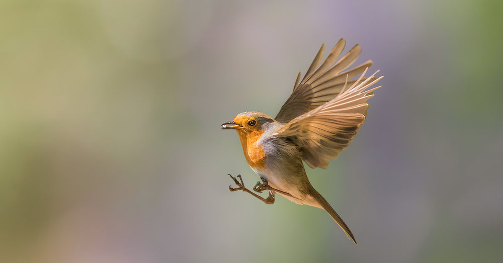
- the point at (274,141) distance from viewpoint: 18 inches.
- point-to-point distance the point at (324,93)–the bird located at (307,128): 3 inches.
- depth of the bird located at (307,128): 18 inches.
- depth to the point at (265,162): 18 inches.
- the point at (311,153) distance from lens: 19 inches.
